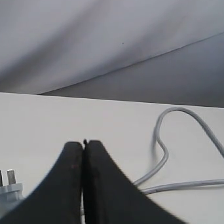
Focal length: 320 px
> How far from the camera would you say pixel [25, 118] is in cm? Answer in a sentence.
The distance from the camera to pixel [25, 118] is 60.7 cm.
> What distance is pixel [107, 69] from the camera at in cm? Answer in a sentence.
Judging by eye, pixel [107, 69] is 96.2 cm from the camera.
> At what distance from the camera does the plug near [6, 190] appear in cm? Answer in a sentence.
In camera coordinates, the plug near [6, 190] has a depth of 37.9 cm.
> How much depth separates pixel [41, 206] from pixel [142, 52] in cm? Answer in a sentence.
With pixel [41, 206] set to zero depth, pixel [142, 52] sits at 88.9 cm.
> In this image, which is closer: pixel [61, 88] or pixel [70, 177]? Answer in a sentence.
Looking at pixel [61, 88] and pixel [70, 177], what sits nearer the lens is pixel [70, 177].
